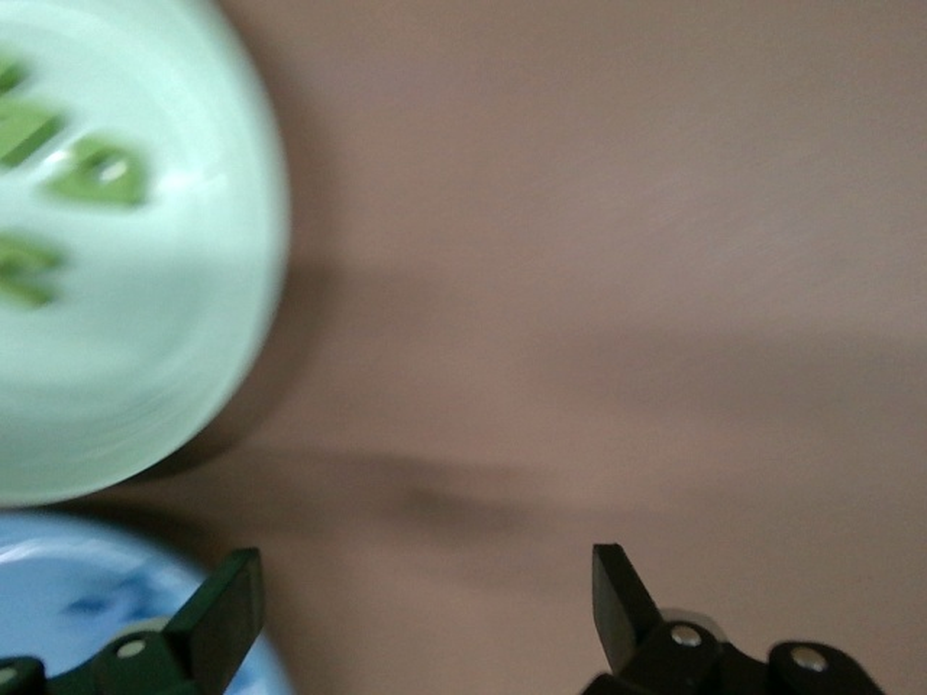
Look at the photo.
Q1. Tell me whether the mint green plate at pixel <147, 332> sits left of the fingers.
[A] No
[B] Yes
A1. B

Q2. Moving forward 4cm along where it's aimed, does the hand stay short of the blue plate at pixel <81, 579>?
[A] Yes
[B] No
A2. A

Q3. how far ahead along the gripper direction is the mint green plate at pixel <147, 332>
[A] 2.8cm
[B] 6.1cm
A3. B

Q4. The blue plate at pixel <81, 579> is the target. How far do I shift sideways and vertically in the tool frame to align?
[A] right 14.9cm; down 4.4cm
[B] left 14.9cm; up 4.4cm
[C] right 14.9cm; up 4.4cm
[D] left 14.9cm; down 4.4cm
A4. D

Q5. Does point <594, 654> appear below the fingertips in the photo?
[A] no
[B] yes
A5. B

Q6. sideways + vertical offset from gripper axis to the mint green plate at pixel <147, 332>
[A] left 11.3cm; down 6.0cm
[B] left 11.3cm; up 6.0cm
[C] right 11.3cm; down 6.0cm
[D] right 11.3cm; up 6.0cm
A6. B

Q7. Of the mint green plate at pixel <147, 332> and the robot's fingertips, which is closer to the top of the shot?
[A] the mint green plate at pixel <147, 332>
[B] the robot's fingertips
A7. A

